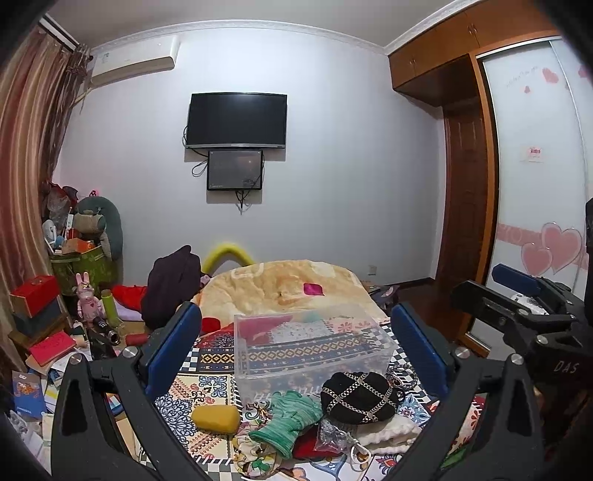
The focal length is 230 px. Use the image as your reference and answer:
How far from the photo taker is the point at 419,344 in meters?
0.078

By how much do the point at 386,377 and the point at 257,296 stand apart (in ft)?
2.123

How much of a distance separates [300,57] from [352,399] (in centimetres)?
216.0

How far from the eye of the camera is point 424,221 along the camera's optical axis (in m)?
2.128

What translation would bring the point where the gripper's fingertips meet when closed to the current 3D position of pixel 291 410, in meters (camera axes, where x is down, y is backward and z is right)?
(0.178, -0.092, -0.006)

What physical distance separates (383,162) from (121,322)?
2.212m

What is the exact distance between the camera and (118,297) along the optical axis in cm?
88.3

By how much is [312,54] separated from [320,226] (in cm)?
155.4

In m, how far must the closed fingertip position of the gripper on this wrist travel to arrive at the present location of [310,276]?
0.880

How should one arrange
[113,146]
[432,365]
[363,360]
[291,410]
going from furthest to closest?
[113,146]
[363,360]
[291,410]
[432,365]

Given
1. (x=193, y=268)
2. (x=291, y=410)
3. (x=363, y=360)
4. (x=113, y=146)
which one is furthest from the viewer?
(x=113, y=146)

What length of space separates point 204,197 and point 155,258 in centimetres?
63.1

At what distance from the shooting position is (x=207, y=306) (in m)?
0.788

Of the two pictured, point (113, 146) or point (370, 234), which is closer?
point (113, 146)

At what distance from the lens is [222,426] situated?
0.206m

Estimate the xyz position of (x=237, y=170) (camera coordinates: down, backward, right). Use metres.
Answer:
(-0.484, -1.514, -0.419)

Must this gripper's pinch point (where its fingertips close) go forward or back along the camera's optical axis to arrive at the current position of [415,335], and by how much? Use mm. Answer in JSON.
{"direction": "back", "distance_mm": 48}

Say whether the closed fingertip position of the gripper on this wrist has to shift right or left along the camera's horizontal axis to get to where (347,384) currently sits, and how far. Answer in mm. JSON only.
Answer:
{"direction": "right", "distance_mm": 69}

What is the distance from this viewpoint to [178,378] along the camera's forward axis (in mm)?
307

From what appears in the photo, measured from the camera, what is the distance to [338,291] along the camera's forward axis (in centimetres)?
95.9

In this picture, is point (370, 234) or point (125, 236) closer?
point (125, 236)

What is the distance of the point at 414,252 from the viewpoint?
7.138ft

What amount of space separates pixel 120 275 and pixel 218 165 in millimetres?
1238

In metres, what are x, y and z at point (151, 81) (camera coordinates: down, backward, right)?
(-1.285, -1.223, -1.186)

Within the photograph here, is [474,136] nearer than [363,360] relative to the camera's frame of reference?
No

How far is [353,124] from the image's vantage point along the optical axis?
1731 mm

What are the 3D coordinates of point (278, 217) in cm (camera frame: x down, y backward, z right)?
(-16.7, -173.8, -13.8)
